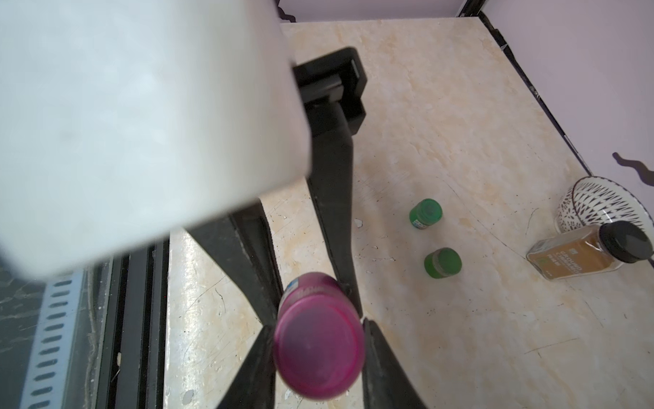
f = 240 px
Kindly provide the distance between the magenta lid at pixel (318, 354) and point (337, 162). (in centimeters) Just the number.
6.3

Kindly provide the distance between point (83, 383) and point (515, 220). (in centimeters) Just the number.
59.6

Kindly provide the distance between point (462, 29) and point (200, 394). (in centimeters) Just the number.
81.4

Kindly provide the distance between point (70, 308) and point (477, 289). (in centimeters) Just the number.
51.0

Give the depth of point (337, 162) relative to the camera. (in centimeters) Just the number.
9.1

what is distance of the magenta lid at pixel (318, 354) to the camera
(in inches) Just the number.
3.3

